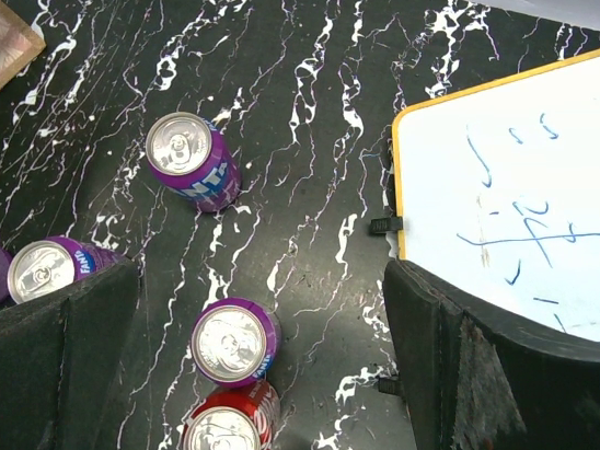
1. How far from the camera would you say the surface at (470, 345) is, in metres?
roughly 0.090 m
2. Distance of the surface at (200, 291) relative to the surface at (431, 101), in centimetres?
roughly 29.1 cm
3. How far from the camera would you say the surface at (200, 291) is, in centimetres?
roughly 43.2 cm
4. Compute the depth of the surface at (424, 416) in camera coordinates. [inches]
roughly 4.5 in
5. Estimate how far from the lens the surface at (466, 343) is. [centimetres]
roughly 9.1 cm
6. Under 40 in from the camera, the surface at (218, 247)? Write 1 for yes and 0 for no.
1
